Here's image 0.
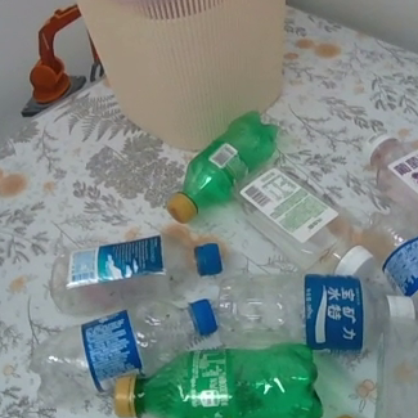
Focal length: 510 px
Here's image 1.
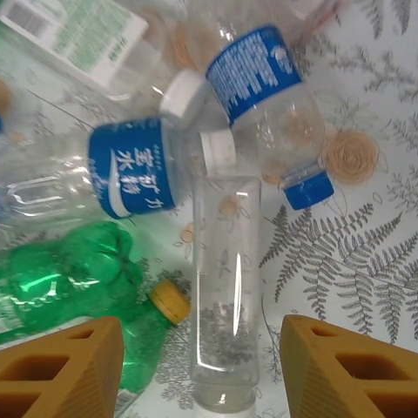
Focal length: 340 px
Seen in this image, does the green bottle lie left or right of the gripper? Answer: left
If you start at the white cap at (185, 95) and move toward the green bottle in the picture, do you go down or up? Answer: down
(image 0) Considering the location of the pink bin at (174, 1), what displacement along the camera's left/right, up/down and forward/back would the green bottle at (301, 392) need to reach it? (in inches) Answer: 3.9 inches to the left, 12.6 inches up, 4.0 inches forward
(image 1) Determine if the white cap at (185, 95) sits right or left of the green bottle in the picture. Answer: right
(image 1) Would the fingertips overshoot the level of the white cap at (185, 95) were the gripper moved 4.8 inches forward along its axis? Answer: no
